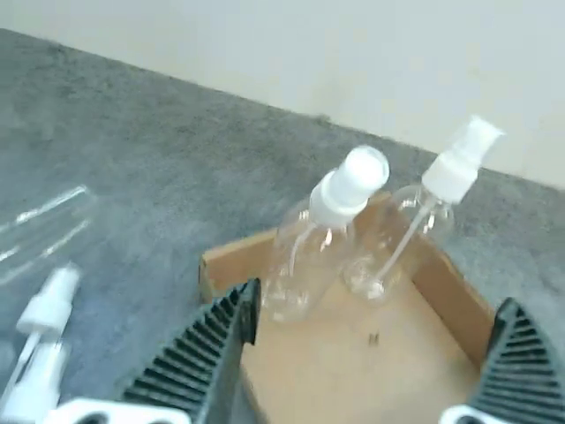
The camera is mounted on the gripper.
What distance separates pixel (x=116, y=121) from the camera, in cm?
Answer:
roughly 34 cm
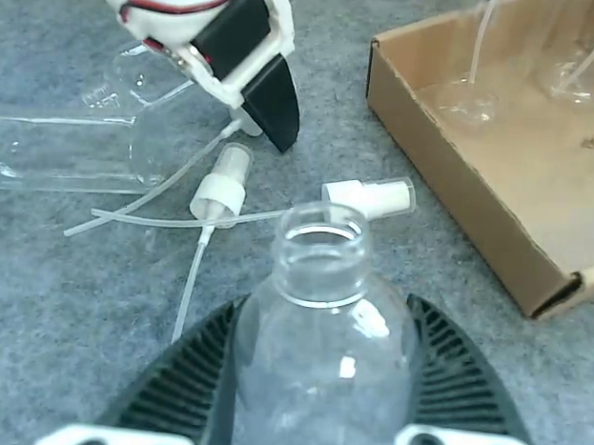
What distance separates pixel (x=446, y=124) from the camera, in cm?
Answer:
roughly 24 cm
